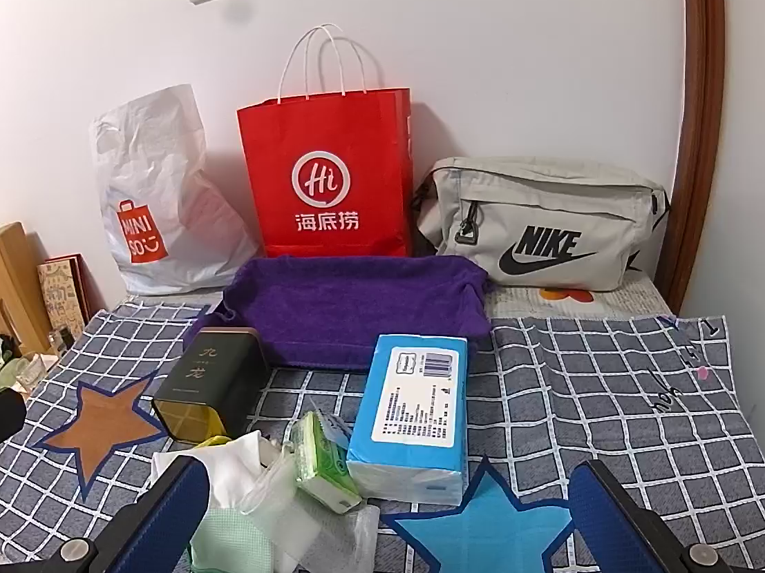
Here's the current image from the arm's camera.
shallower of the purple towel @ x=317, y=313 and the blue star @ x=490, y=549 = the blue star
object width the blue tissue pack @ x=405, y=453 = 0.089 metres
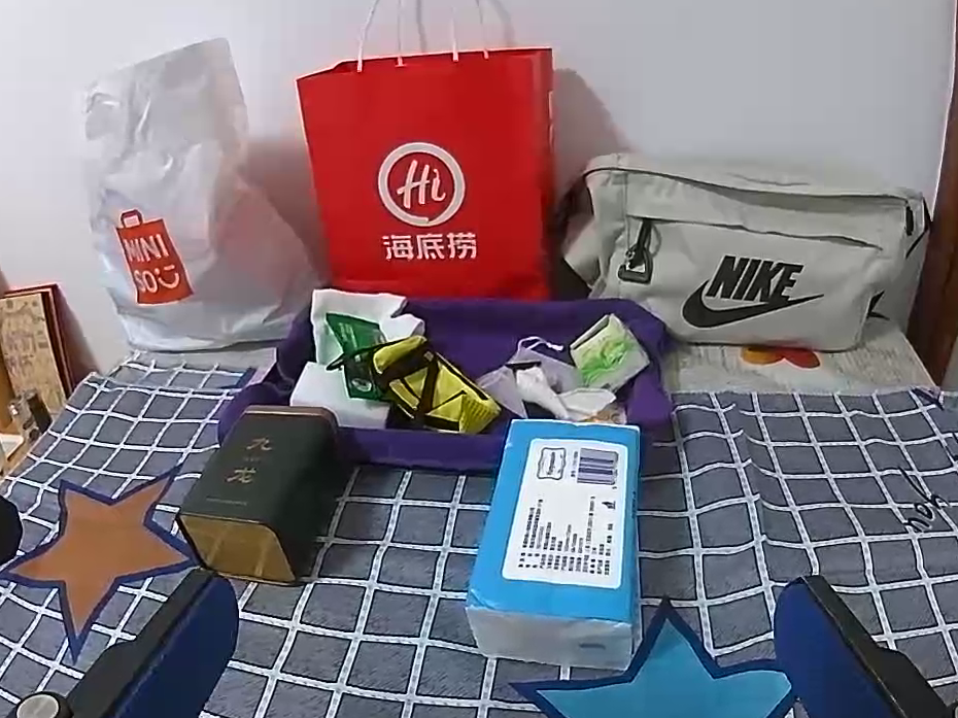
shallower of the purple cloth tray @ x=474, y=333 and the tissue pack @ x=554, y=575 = the tissue pack
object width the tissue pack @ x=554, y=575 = 0.087 metres
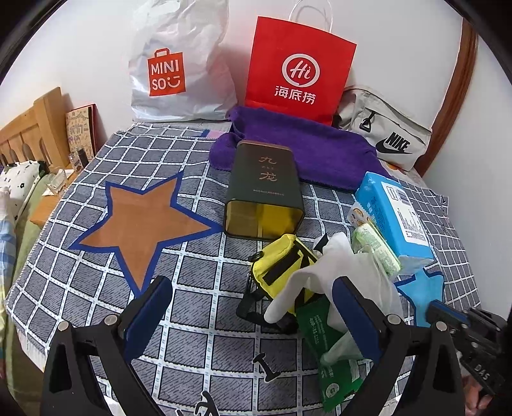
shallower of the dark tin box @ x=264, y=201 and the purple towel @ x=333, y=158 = the dark tin box
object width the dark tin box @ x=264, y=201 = 0.075 metres
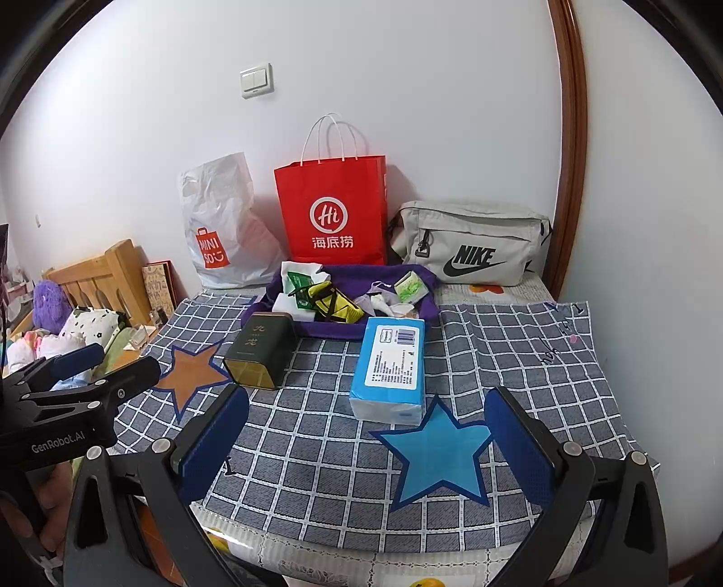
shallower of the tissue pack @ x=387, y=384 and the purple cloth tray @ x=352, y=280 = the tissue pack
